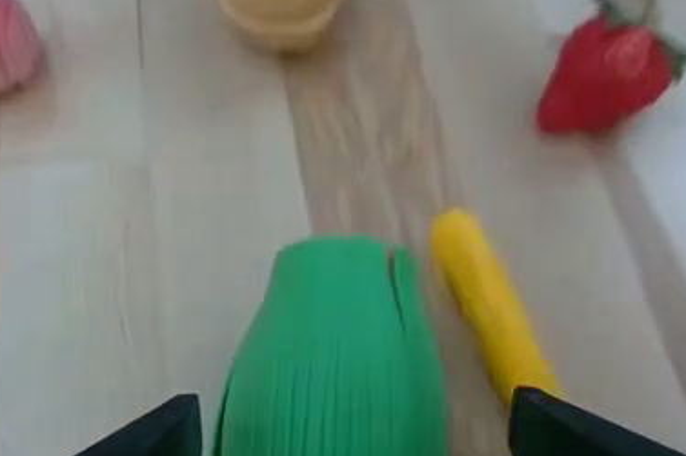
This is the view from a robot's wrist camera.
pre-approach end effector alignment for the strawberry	7.5 centimeters right, 6.2 centimeters up
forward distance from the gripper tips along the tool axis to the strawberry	8.1 centimeters
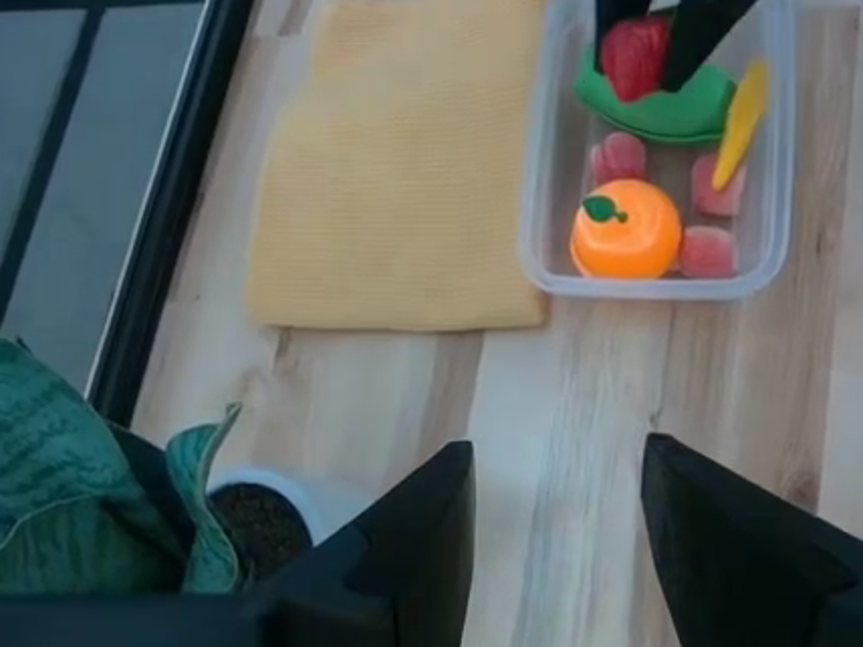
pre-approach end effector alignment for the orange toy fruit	5.2 centimeters right, 0.7 centimeters up
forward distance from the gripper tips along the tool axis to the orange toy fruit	21.1 centimeters
